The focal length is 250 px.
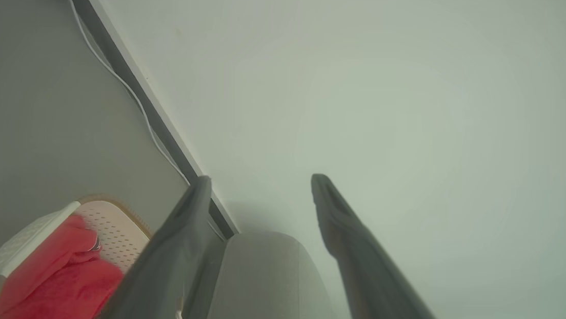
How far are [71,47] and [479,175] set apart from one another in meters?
1.054

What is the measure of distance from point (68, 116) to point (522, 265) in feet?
4.544

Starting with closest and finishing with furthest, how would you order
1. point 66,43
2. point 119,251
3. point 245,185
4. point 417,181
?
point 119,251, point 66,43, point 417,181, point 245,185

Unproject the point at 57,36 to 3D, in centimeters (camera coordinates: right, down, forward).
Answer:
(-48.1, -26.5, 48.5)

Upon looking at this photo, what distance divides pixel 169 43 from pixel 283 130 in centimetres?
35.2

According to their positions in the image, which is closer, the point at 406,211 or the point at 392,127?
the point at 392,127

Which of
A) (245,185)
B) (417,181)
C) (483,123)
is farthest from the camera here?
(245,185)

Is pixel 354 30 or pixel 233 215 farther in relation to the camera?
pixel 233 215

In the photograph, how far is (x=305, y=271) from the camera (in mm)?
668

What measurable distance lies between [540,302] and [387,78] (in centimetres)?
111.9

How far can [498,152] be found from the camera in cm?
64.1

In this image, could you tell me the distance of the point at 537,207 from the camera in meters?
0.713

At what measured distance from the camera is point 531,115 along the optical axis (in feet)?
1.905

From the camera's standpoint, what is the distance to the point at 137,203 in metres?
0.594

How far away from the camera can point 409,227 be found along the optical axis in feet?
2.704

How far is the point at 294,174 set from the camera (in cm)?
76.1

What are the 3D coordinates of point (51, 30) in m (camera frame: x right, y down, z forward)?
(-0.486, -0.273, 0.474)

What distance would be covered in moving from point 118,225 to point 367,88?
58.7 cm

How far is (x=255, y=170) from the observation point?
2.531 feet

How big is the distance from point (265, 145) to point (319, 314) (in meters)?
0.463

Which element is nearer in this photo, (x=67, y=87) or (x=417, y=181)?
(x=67, y=87)

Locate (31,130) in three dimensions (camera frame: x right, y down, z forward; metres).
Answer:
(-0.452, -0.052, 0.403)

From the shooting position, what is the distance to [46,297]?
0.311 meters
